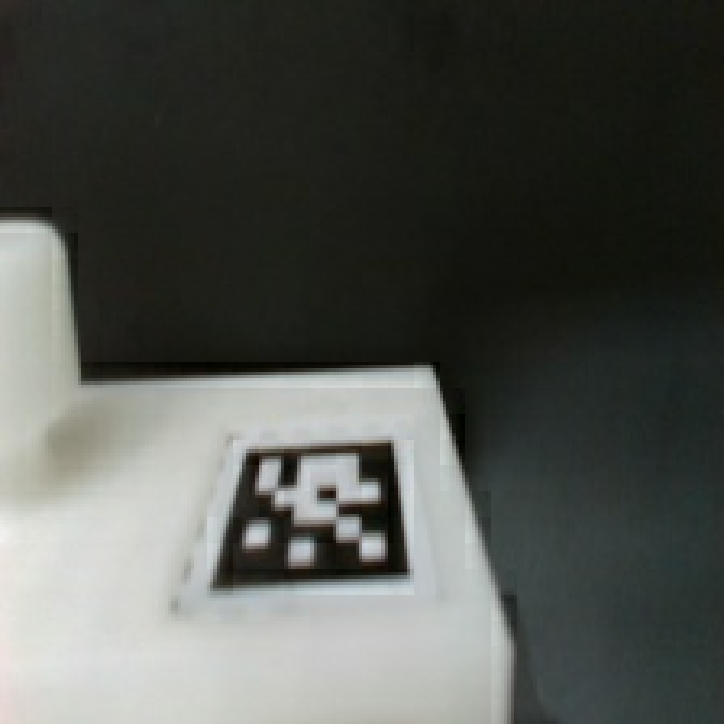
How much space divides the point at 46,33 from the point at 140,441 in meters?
0.039

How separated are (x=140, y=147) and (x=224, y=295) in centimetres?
1.8

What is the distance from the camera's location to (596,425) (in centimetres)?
9.4

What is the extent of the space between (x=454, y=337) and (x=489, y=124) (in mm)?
21

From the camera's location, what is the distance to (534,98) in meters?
0.083

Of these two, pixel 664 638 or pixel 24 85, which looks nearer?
pixel 24 85

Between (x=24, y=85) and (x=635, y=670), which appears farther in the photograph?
(x=635, y=670)

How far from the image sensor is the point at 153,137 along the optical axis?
0.082m

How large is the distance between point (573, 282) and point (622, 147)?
0.57 inches

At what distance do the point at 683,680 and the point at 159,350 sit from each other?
10.8 cm

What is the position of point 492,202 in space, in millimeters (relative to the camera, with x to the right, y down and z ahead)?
(21, -15, 86)

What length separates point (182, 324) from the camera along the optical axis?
0.285 ft

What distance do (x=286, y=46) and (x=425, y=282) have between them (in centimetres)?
3.1

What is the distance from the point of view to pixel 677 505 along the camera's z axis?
0.097 m

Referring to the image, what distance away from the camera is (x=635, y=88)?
8.4 centimetres

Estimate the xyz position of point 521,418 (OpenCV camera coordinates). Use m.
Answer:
(0.028, 0.006, 0.093)

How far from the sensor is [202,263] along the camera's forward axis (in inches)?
3.36

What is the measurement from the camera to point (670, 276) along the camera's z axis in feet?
0.293

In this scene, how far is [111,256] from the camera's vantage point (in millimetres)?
85

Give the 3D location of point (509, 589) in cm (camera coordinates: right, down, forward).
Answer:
(2.7, 2.5, 9.8)
